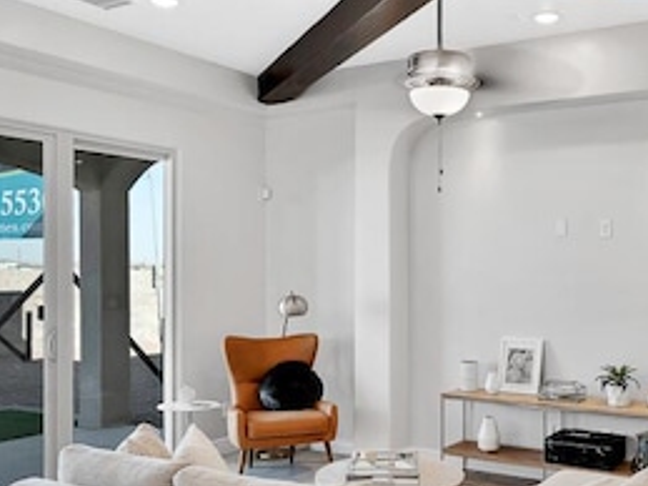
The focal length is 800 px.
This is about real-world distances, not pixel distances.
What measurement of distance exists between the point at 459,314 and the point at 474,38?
1.87m

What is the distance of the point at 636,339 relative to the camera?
467 centimetres

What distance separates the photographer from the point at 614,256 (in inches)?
188

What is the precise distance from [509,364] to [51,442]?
2.87m

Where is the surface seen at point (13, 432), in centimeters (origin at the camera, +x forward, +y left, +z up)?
(509, 178, -112)

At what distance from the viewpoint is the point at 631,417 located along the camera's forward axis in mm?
4416

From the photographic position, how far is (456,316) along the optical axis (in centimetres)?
550

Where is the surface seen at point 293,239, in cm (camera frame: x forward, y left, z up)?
(644, 20, 3)

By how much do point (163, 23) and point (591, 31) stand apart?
254cm

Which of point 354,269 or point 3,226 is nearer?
point 3,226

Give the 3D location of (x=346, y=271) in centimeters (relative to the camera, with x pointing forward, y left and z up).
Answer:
(611, -20, -22)

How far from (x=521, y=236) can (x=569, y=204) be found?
1.31 ft

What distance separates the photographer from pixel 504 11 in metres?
4.31

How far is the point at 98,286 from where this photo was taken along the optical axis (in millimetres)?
5523

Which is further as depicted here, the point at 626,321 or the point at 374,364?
the point at 374,364

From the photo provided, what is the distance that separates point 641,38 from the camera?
14.4ft

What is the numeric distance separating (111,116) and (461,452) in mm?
3135

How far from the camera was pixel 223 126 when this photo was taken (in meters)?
6.25

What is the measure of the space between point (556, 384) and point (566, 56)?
204 cm

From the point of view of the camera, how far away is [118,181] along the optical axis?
5.69 meters
